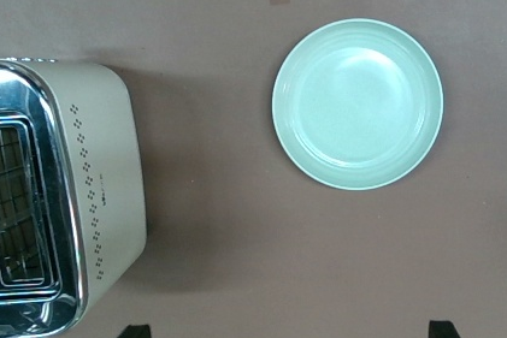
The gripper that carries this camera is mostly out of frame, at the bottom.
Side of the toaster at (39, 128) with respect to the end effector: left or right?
left

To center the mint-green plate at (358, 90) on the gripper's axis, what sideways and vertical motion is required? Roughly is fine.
right: 0.05 m / up: 0.11 m

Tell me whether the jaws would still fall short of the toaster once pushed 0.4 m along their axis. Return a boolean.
false

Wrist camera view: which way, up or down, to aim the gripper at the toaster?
up

